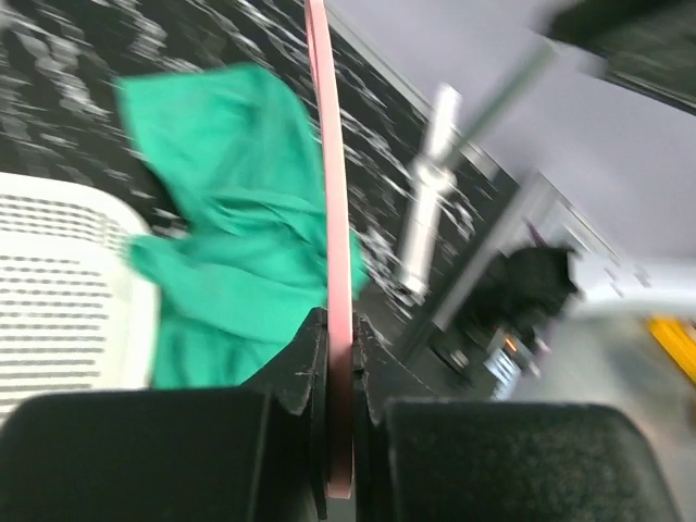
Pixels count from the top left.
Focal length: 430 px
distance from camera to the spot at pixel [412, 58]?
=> around 727 millimeters
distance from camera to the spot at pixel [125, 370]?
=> around 328 millimeters
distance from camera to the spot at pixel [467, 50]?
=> around 666 millimeters
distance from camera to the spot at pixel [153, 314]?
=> around 342 millimeters
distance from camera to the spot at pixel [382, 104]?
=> around 655 millimeters
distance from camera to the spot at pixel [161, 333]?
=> around 397 millimeters
